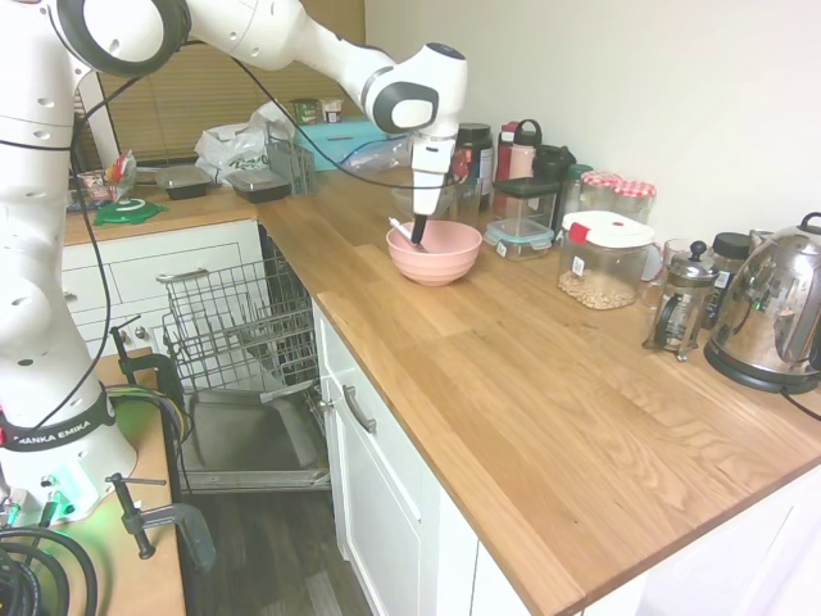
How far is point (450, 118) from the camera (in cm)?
83.2
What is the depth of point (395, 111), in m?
0.76
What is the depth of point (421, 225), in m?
0.95
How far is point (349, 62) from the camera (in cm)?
81.0
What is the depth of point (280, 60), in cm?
65.1
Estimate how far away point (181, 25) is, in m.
0.54
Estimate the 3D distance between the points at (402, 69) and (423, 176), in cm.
16.8
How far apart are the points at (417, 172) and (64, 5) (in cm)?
50.9
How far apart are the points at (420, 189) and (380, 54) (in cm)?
22.4
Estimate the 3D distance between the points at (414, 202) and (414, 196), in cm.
1.0
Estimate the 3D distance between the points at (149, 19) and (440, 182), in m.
0.48
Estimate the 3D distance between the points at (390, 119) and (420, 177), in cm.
11.3
